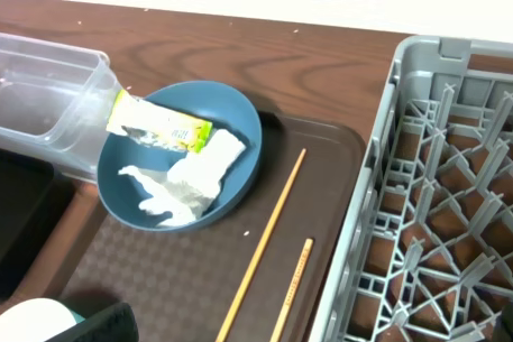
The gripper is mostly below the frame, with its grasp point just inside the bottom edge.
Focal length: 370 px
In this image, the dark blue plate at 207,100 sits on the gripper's left.
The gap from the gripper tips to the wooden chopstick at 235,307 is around 0.299 metres.
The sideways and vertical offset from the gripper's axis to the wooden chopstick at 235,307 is 0.078 metres to the left and 0.185 metres down.
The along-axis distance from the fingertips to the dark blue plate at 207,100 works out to 0.400 metres.
